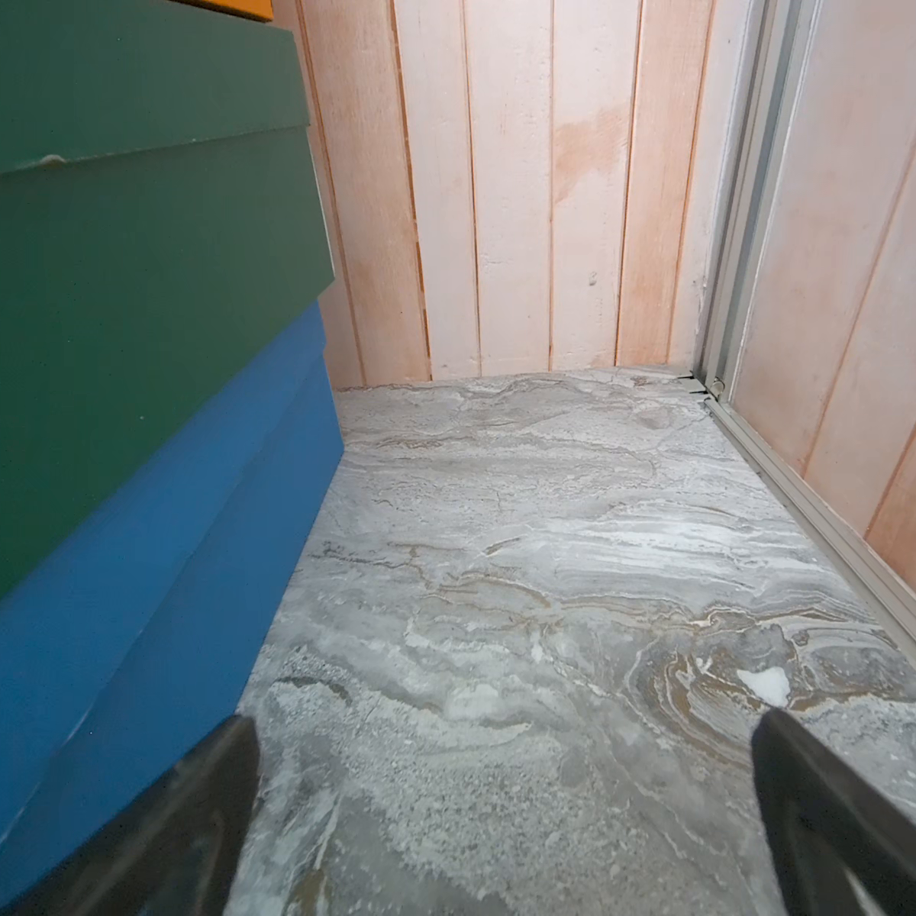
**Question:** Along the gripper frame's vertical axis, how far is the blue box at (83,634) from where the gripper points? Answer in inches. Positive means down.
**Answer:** 0.9

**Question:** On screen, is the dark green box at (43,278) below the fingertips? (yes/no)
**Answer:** no

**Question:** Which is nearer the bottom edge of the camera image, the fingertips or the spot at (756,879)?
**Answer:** the spot at (756,879)

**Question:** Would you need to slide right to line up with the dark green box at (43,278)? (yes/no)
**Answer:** no

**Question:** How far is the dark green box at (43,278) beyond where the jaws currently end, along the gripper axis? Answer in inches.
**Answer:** 2.8

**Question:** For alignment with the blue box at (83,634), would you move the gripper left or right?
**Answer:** left

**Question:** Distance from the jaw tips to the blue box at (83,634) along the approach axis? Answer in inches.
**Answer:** 1.8

